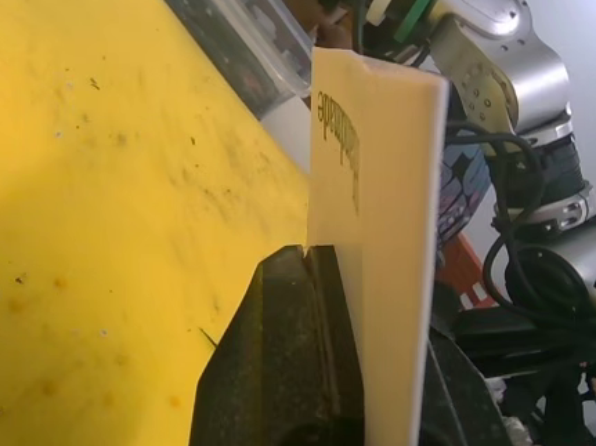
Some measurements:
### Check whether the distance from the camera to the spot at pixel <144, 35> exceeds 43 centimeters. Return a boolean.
False

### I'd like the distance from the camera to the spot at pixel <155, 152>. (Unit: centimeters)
20.8

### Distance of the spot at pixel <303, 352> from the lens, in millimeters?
64

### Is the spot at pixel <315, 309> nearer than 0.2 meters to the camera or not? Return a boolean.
True

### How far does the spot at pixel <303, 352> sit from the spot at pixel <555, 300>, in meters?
0.395

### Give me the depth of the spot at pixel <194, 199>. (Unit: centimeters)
21.5

